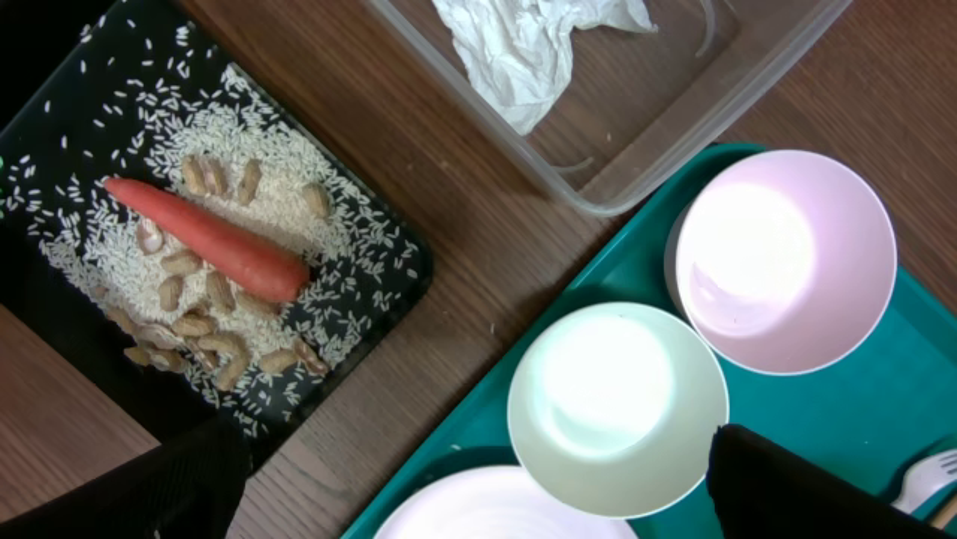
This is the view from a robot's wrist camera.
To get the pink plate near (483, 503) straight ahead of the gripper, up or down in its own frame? In the end effector's frame, pointing straight at the pink plate near (483, 503) requires the gripper to move down.
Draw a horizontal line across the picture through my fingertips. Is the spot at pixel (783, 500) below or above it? In the picture, the spot at pixel (783, 500) is below the fingertips.
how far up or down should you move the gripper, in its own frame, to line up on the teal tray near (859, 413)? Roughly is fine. For the arm to point straight at the teal tray near (859, 413), its up/down shift in the gripper frame is 15 centimeters down.
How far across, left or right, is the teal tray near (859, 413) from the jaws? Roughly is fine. 24 centimeters right, more or less.
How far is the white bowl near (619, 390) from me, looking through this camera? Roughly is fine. 30 centimeters, roughly.
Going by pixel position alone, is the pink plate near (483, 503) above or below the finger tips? The pink plate near (483, 503) appears below the finger tips in the photo.
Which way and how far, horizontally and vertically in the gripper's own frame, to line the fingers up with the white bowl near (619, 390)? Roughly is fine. It's 9 centimeters right and 12 centimeters down in the gripper's frame.
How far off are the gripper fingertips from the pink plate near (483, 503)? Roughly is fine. The gap is 24 centimeters.
